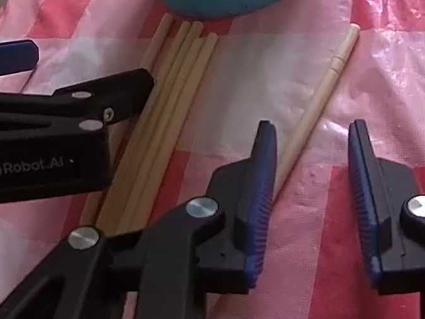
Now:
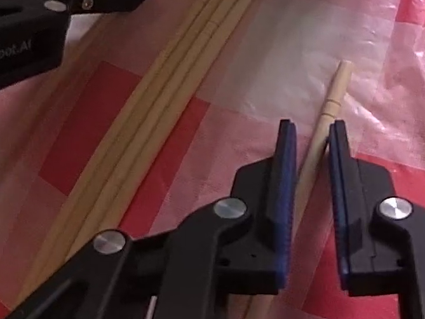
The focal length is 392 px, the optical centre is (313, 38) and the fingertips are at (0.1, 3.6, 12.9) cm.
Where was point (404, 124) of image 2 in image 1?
[376, 128]
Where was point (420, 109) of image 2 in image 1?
[388, 109]
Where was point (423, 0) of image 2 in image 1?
[373, 4]
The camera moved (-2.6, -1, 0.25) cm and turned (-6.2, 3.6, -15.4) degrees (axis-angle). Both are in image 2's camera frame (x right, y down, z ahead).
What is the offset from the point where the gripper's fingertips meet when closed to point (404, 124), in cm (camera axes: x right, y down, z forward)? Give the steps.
In image 1: (376, 128)
Lens distortion: small
With the camera's turn undone = (376, 128) rotated by (6.2, -3.6, 15.4) degrees = (330, 94)
Shift in x = 330 - 404 = -74 px
Pixels from centre = 330 - 313 = 17 px
Depth = (focal length * move right - pixels from centre * move ahead) / shift = (392 * (-2.6) - 17 * 0.25) / (-74) = (-1019.2 - 4.25) / (-74) = -1023.45 / (-74) = 13.8 cm
Right of the camera ~ 3.3 cm
Down from the camera ~ 3.2 cm
From the fingertips = (right, down, depth) - fingertips = (3.3, 3.2, 13.8) - (0.1, 3.6, 12.9) = (3.2, -0.4, 0.9) cm
Would closing now pinch that exact spot? maybe
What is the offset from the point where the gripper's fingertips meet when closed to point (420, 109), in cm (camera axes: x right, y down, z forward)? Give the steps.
In image 1: (388, 109)
Lens distortion: small
With the camera's turn undone = (388, 109) rotated by (6.2, -3.6, 15.4) degrees = (347, 80)
Shift in x = 347 - 420 = -73 px
Pixels from centre = 347 - 313 = 34 px
Depth = (focal length * move right - pixels from centre * move ahead) / shift = (392 * (-2.6) - 34 * 0.25) / (-73) = (-1019.2 - 8.5) / (-73) = -1027.7 / (-73) = 14.1 cm
Right of the camera ~ 4.0 cm
Down from the camera ~ 2.7 cm
From the fingertips = (right, down, depth) - fingertips = (4.0, 2.7, 14.1) - (0.1, 3.6, 12.9) = (3.9, -0.9, 1.2) cm
Would closing now pinch that exact spot? maybe
